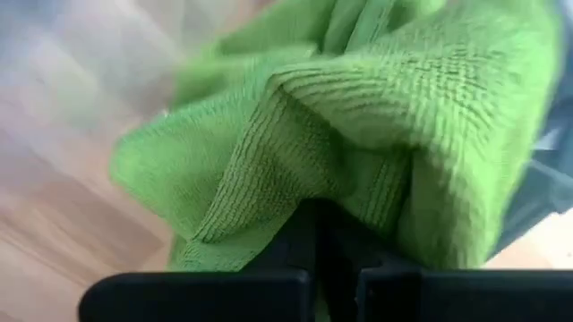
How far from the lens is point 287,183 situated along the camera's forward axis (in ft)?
0.324

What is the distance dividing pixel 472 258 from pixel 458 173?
0.021 metres

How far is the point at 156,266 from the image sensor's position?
0.631ft

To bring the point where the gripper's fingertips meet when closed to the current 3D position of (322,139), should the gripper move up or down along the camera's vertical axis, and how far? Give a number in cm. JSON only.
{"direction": "up", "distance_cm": 2.5}

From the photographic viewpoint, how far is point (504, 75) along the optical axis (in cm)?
7.9

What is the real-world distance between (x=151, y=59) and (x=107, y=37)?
0.023 meters

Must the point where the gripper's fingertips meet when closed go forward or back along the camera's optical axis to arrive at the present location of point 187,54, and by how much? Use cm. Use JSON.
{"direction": "forward", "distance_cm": 4.4}

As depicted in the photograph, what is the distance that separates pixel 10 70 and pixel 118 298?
17.6cm

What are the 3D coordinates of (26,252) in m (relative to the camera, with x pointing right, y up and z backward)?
(-0.166, -0.057, -0.179)

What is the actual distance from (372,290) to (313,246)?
0.021 m

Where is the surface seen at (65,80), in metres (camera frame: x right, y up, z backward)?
(-0.118, 0.042, -0.150)

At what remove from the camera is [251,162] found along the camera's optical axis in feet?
0.312

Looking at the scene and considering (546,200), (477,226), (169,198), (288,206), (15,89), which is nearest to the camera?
(477,226)

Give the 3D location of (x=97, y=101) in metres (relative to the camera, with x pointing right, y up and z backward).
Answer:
(-0.105, 0.032, -0.155)

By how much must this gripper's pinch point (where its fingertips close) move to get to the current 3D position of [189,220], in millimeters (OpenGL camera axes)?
(-54, -7, -14)

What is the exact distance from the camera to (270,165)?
9.6cm

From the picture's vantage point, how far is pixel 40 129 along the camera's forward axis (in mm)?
157

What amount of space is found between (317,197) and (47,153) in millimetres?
159

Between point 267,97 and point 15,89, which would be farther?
point 15,89

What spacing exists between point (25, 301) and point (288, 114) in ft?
0.749

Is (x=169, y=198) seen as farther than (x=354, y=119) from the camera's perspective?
Yes

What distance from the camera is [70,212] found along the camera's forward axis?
0.173m

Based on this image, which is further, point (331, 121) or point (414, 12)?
point (414, 12)

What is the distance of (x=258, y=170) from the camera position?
9.6 cm

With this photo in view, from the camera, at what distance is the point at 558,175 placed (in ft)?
0.572

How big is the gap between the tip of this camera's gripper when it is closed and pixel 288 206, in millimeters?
14

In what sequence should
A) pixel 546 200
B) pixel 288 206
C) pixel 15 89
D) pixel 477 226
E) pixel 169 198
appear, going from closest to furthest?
pixel 477 226 < pixel 288 206 < pixel 169 198 < pixel 15 89 < pixel 546 200
